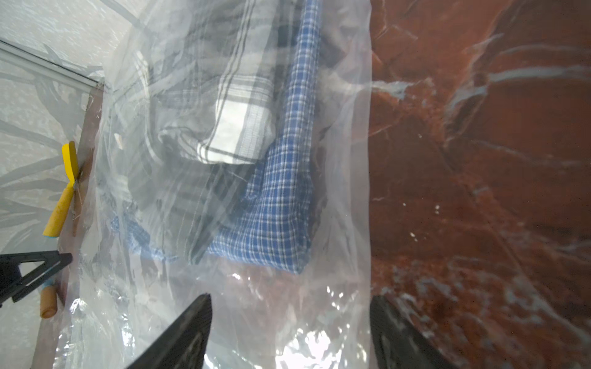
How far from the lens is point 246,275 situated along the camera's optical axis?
0.510 ft

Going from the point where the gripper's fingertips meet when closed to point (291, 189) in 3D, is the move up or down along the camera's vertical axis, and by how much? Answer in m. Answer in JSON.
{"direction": "up", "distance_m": 0.048}

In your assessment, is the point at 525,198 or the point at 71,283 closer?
the point at 525,198

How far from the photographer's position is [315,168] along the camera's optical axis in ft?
0.444

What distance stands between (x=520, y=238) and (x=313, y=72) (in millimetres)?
129

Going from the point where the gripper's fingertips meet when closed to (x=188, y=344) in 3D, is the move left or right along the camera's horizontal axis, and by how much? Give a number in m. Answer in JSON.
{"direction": "left", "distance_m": 0.037}

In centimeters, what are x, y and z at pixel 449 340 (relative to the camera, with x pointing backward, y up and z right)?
(-8.8, -6.2, 6.8)

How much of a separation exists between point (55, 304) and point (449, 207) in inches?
26.28

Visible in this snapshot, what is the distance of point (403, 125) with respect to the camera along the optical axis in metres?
0.110

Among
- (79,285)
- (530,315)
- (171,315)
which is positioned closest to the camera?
(530,315)

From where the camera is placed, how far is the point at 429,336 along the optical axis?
9.2 centimetres

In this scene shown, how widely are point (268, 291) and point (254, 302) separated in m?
0.016

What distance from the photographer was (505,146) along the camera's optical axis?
8.7 cm

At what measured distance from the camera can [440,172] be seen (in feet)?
0.322

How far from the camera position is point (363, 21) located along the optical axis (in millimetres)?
130

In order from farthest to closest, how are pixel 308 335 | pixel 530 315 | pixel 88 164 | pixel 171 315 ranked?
pixel 88 164
pixel 171 315
pixel 308 335
pixel 530 315

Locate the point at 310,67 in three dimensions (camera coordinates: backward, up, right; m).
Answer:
(-0.137, 0.073, 0.013)

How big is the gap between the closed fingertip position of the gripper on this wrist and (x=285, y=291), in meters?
0.044

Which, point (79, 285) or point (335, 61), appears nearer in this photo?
point (335, 61)

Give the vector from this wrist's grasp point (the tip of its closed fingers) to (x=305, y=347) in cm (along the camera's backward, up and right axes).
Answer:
(-2.8, -3.9, 0.9)

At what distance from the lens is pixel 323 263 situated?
0.125m

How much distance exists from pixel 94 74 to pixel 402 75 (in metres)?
0.754

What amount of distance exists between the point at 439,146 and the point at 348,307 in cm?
9.0

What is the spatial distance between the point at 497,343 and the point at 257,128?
0.477 ft

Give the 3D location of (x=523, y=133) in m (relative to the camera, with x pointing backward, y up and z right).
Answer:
(-0.085, 0.020, 0.096)

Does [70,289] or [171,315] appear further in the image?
[70,289]

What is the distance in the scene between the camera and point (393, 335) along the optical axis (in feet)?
0.245
